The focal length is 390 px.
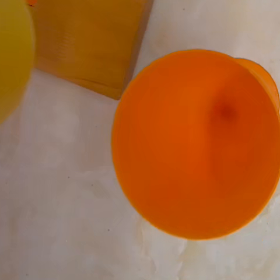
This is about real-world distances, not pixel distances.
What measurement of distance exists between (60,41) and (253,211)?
24.6cm

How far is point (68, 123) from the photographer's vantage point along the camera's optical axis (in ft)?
1.317

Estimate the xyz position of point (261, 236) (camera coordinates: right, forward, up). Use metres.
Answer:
(0.111, 0.349, -0.083)

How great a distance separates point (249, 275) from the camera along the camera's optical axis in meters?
0.361

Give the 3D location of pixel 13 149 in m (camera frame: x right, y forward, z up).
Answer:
(-0.114, 0.429, -0.006)

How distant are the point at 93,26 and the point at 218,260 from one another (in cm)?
22.6

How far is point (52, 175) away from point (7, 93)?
244 mm

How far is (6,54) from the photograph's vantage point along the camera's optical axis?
174 millimetres

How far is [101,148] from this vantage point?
0.393 metres

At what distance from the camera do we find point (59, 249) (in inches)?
16.97

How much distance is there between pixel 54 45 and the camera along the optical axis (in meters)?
0.367

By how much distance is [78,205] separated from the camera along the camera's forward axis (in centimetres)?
41.4

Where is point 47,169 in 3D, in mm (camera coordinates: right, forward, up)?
(-82, 419, -24)

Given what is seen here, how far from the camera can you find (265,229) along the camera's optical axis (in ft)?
1.139

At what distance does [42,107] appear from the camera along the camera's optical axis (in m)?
0.408

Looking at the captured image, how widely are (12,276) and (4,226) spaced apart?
4.9cm

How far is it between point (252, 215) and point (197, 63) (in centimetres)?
7.1

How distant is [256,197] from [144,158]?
58 mm
